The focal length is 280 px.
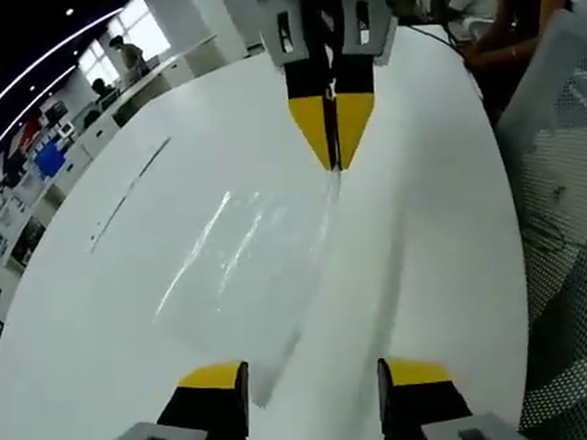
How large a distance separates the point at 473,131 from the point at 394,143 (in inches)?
3.67

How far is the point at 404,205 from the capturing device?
21.6 centimetres

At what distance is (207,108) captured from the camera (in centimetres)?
57.0

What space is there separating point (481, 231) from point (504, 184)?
0.061 meters

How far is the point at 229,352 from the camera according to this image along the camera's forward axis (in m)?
0.190

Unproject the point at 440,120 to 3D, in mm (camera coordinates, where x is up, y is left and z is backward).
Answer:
(118, -167, -269)

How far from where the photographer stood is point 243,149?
0.370 metres

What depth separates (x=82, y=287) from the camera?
33.6 cm

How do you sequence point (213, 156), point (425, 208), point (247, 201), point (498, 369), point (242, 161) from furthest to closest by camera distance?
point (213, 156), point (242, 161), point (247, 201), point (425, 208), point (498, 369)

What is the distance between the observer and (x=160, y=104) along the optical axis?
2.853ft

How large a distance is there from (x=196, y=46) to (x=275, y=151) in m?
3.916

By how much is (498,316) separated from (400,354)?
2.79 inches

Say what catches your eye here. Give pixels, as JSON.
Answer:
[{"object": "clear bag", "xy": [244, 273]}]

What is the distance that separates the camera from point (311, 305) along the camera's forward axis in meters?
0.192

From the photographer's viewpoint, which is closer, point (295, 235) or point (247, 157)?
point (295, 235)

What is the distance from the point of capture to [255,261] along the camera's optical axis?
0.237m

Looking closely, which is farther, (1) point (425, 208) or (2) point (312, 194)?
(2) point (312, 194)

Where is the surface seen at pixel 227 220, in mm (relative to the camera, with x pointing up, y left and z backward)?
(0, 69, -286)
